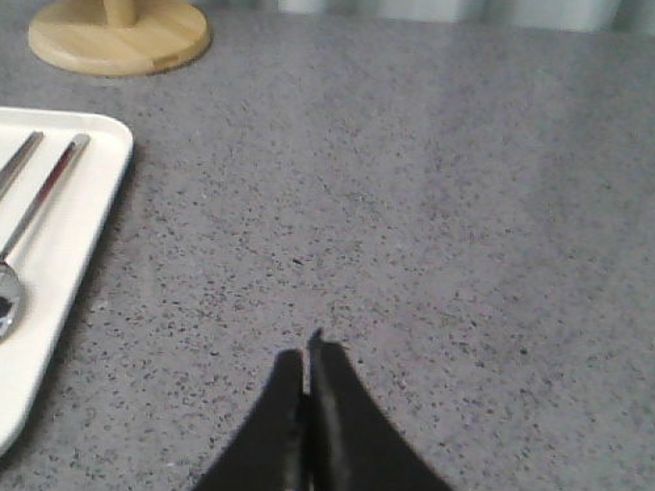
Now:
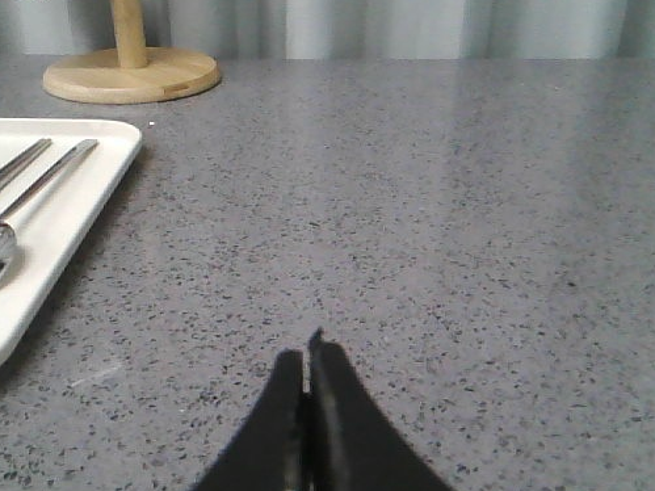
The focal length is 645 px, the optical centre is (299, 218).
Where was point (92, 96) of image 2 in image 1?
[80, 66]
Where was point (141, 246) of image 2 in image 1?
[135, 283]
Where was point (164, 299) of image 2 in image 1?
[158, 354]
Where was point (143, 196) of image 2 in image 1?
[136, 214]
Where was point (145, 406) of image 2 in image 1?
[142, 482]
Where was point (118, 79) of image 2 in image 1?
[107, 45]
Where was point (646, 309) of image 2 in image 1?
[582, 382]
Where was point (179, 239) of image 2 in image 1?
[171, 276]
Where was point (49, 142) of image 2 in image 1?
[41, 136]
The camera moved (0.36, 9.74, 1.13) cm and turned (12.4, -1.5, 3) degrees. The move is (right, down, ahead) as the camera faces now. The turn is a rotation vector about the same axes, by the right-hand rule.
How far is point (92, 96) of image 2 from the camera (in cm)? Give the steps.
Same point in image 1: (80, 66)
Lens distortion: small
Without the rotation = (80, 66) rotated by (-12.4, 1.5, -3) degrees = (100, 220)
Disparity in y = 220 - 96 = 124 px
Pixels from centre = 220 - 218 = 2 px
Depth = (focal length * move down - pixels from centre * move ahead) / disparity = (645 * 9.74 - 2 * 1.13) / 124 = (6282.3 - 2.26) / 124 = 6280.04 / 124 = 50.6 cm
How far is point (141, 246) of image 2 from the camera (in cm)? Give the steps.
Same point in image 1: (135, 283)
Lens distortion: small
Without the rotation = (135, 283) rotated by (-12.4, 1.5, -3) degrees = (153, 437)
Disparity in y = 437 - 246 = 191 px
Pixels from centre = 437 - 218 = 219 px
Depth = (focal length * move down - pixels from centre * move ahead) / disparity = (645 * 9.74 - 219 * 1.13) / 191 = (6282.3 - 247.47) / 191 = 6034.83 / 191 = 31.6 cm
